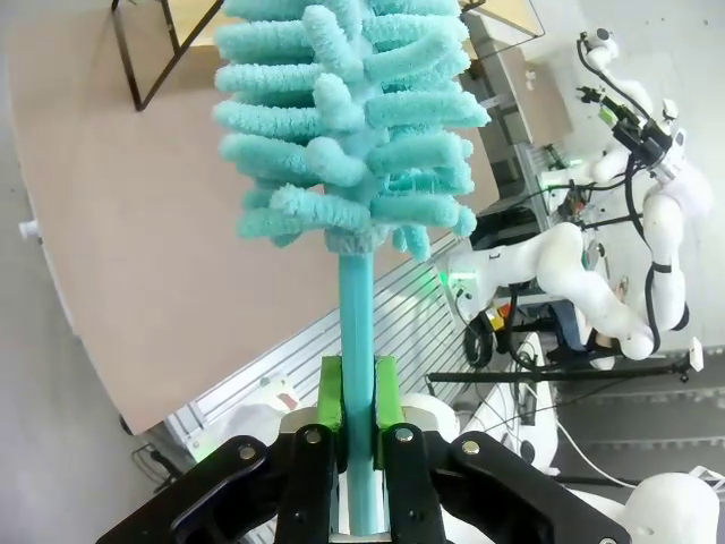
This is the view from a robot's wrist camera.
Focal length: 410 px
Which is further into the scene, point column 179, row 73 or point column 653, row 311?
=> point column 653, row 311
Say which is more distant from the camera: point column 504, row 176 or point column 606, row 356.
=> point column 504, row 176
Point column 448, row 243: how much farther than point column 70, row 44 in cm?
=> 85
